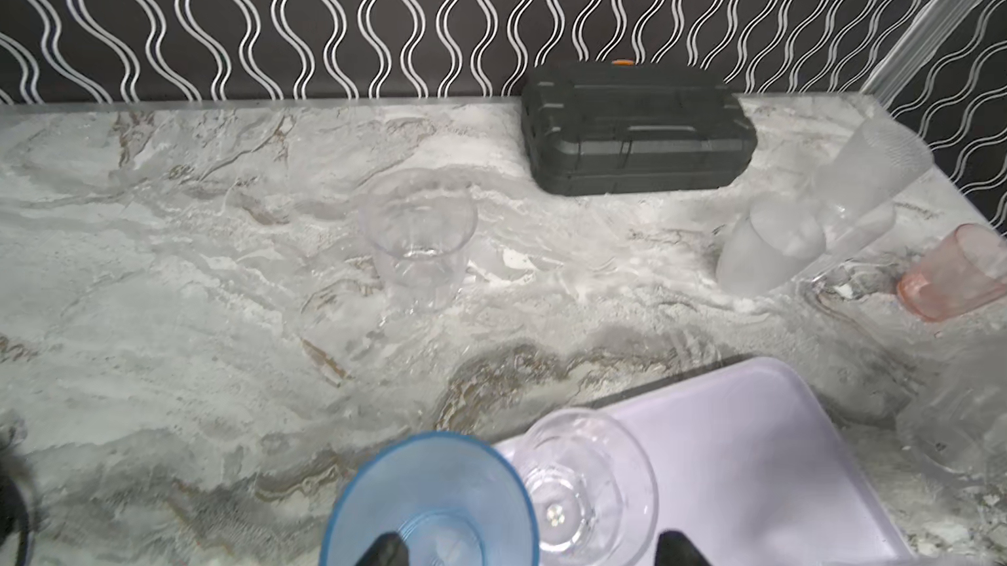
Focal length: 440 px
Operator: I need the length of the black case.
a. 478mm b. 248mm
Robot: b. 248mm
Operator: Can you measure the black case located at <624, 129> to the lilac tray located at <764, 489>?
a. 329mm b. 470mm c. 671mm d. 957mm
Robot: a. 329mm
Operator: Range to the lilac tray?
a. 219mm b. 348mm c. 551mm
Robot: b. 348mm
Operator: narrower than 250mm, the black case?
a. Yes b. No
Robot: a. Yes
